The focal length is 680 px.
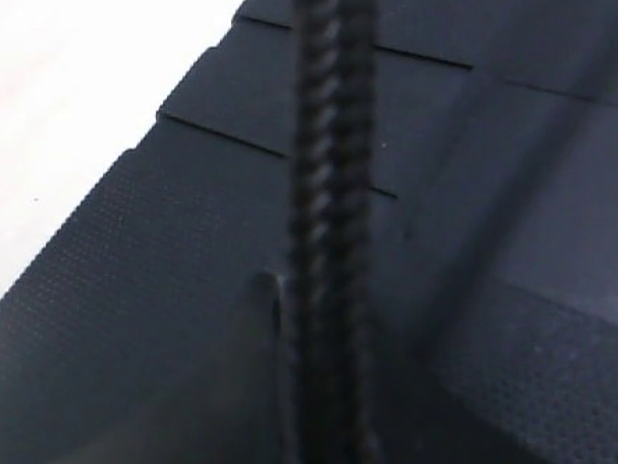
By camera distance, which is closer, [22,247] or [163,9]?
[22,247]

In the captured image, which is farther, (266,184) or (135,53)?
(135,53)

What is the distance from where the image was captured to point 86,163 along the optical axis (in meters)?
0.261

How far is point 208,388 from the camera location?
7.8cm

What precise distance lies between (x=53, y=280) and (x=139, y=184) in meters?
0.029

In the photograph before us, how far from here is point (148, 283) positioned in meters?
0.149

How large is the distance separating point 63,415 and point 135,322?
0.022 meters

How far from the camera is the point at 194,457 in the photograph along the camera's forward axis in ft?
0.207

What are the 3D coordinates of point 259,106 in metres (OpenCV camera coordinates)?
(-0.012, -0.031, 0.170)

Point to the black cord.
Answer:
[326, 124]

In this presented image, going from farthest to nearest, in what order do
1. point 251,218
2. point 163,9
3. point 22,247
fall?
1. point 163,9
2. point 22,247
3. point 251,218

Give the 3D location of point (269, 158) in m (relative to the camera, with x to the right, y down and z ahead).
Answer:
(-0.009, -0.017, 0.158)

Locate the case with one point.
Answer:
(595, 80)

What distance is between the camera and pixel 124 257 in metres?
0.155

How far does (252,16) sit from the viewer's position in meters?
0.190

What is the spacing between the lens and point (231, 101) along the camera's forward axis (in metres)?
0.174

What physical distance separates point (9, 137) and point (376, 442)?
0.259 metres

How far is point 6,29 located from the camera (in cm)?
32.8

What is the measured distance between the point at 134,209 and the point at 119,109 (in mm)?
122
